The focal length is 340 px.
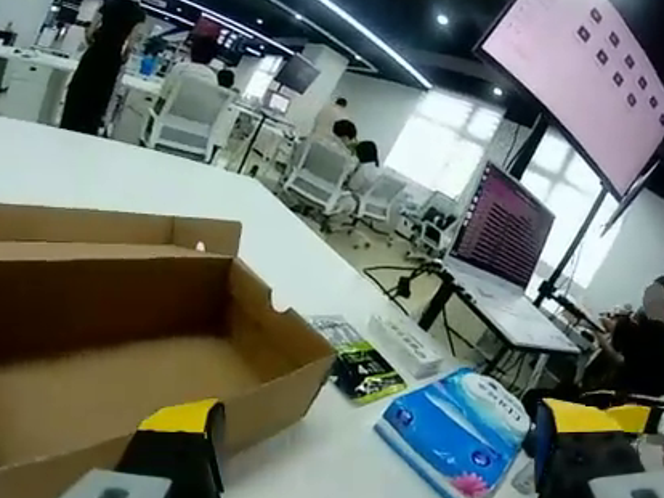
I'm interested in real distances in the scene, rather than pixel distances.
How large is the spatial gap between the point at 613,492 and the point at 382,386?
1.243 ft

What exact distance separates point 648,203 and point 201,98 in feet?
15.936

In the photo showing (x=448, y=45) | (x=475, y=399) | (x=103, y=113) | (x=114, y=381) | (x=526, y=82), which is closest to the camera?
(x=114, y=381)

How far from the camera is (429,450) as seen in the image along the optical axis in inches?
10.62

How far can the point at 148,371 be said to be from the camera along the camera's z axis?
0.256 m

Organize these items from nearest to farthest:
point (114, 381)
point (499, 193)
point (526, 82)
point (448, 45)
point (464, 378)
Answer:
point (114, 381)
point (464, 378)
point (526, 82)
point (499, 193)
point (448, 45)

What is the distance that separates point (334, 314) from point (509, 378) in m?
2.046

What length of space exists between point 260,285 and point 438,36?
4438mm

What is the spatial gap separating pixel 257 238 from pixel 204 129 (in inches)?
76.29

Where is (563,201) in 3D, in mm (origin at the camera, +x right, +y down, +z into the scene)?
(3059, -661, 3712)

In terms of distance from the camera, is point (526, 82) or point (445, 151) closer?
point (526, 82)

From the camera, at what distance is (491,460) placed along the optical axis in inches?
9.99

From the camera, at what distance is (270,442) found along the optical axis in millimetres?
255

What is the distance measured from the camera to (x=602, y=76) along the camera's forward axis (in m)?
0.504

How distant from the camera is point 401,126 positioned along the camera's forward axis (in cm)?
547.3

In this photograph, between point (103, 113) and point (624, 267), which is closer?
point (103, 113)

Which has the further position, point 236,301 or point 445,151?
point 445,151

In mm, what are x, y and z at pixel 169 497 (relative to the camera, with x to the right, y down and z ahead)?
(-40, 56, 56)

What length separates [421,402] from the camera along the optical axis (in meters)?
0.316

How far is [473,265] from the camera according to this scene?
0.693m

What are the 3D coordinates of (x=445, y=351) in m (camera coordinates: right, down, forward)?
(0.204, 0.187, 0.574)

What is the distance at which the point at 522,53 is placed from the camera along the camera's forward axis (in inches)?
19.93

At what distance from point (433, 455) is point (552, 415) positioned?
0.232 meters
